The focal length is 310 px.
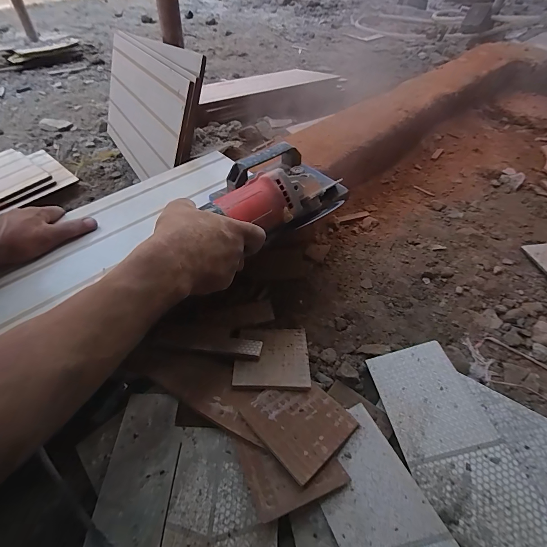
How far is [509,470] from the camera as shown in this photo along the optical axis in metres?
0.315

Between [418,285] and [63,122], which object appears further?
[63,122]

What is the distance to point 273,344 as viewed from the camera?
0.444 meters

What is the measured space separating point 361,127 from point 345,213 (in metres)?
0.195

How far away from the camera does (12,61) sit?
1311mm

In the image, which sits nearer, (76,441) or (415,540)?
(415,540)

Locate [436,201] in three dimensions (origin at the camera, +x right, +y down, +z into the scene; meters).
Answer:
(0.344, -0.152, 0.659)

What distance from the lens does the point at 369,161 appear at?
0.667 m

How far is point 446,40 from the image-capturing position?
5.397 feet

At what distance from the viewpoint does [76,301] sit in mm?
220

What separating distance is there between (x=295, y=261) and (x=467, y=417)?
315 mm

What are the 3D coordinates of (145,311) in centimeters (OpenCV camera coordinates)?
(-9.7, 2.9, 23.6)

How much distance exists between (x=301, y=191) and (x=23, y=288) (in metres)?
0.364

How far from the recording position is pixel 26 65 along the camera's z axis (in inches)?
51.73

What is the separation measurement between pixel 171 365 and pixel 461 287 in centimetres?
45.3

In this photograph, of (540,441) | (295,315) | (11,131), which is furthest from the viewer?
(11,131)

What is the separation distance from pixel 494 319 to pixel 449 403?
181mm

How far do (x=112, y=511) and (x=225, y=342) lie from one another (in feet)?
0.686

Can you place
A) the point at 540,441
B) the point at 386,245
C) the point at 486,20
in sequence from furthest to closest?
1. the point at 486,20
2. the point at 386,245
3. the point at 540,441

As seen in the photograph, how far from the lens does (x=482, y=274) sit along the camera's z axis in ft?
1.677

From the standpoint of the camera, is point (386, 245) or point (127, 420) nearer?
point (127, 420)

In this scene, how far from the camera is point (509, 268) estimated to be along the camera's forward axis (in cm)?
51.9

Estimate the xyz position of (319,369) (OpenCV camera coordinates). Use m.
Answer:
(0.063, 0.131, 0.426)
